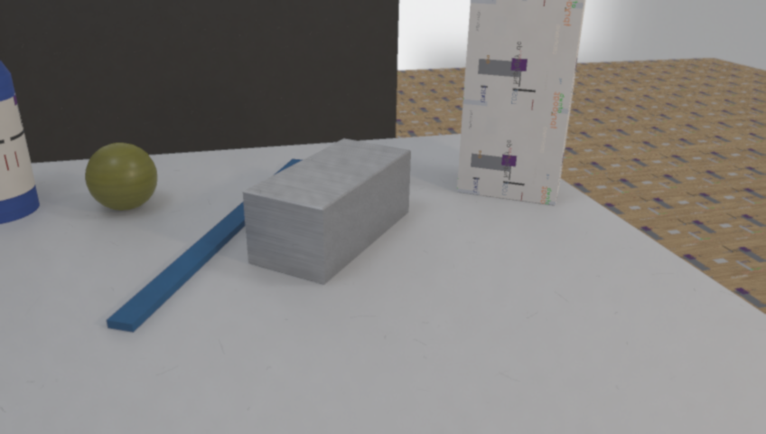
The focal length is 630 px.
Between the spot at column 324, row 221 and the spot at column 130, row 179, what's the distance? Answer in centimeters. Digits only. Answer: 14.7
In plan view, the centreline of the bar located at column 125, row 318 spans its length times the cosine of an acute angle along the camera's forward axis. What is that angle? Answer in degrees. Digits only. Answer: 13
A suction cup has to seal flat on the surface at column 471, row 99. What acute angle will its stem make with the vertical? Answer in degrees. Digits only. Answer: 90
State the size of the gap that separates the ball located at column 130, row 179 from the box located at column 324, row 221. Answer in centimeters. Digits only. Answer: 9.5
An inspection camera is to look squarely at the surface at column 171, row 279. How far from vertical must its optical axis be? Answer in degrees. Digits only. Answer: 1
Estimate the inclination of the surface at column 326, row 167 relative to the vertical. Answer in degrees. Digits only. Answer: 90
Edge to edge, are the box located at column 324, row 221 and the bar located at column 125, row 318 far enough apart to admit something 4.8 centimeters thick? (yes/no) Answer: No
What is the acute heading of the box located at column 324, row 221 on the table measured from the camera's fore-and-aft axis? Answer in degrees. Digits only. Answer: 26
